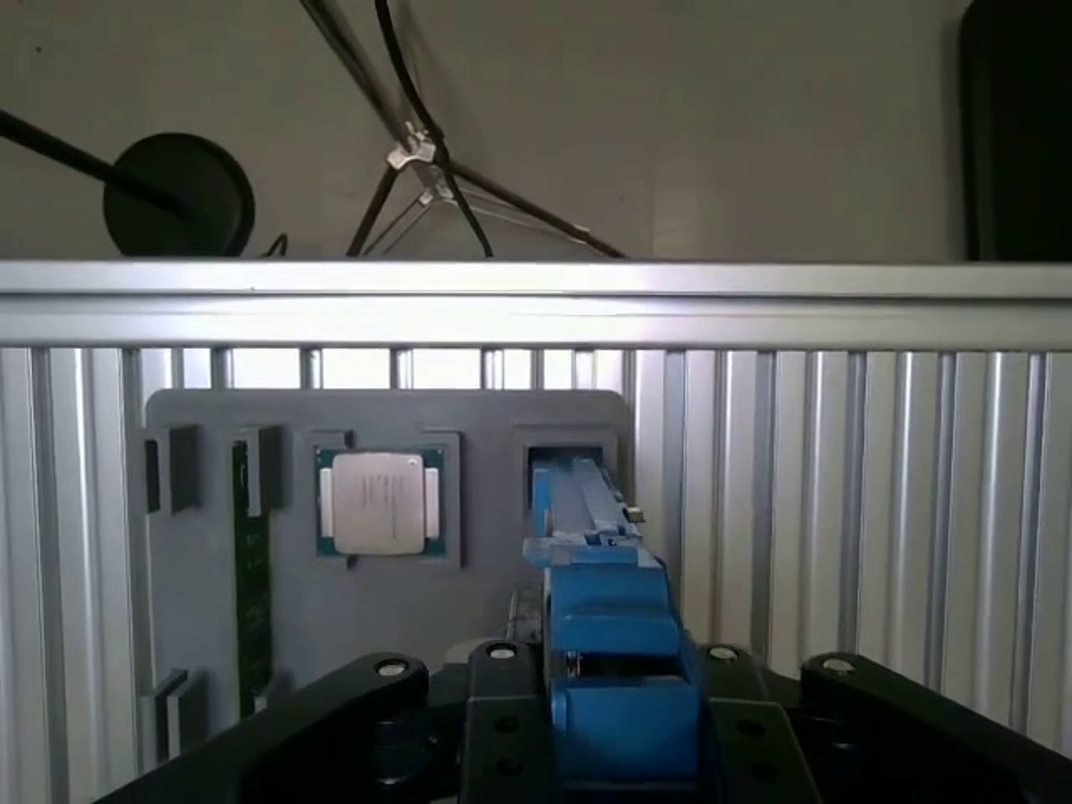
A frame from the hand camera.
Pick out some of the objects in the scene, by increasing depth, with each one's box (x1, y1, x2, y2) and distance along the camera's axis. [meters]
green RAM module: [231, 442, 273, 719]; 0.273 m
black round stand base: [102, 132, 255, 258]; 1.082 m

